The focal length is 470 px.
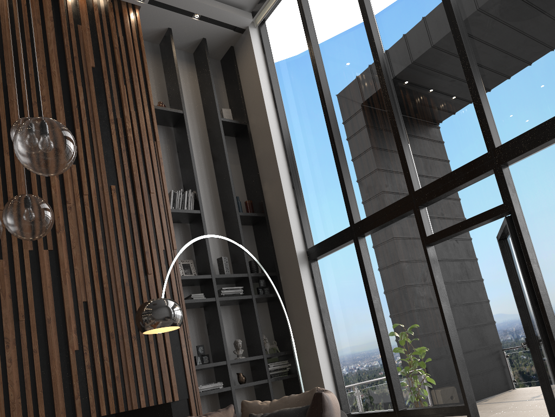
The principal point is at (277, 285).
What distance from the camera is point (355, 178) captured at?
5384mm

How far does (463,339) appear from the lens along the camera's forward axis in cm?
833

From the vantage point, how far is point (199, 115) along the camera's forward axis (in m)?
6.57

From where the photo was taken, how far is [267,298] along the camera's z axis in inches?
239

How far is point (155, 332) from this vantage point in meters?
3.34

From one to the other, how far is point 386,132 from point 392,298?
1754mm

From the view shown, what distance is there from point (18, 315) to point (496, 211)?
4.23 meters

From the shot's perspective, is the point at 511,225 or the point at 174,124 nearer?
the point at 511,225

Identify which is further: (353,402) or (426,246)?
(353,402)

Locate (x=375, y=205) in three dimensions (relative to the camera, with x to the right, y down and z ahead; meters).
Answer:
(1.07, -0.87, 5.16)

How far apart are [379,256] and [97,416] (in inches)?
128

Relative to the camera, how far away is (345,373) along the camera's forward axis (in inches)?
223

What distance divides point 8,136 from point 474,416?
5.10 metres

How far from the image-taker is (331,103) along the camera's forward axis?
5.63 m

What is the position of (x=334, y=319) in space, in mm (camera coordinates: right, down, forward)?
(696, 409, 5776)

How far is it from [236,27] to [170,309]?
4.97 meters

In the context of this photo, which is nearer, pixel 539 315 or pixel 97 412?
pixel 539 315

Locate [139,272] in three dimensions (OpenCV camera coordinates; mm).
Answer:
(-1444, -141, 4948)

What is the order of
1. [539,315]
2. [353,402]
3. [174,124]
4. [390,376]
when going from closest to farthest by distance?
[539,315], [390,376], [353,402], [174,124]

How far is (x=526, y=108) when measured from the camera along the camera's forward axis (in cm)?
383

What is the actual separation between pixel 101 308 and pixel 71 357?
21.6 inches

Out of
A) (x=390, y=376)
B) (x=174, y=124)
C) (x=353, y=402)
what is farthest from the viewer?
(x=174, y=124)

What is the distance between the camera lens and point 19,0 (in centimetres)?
501
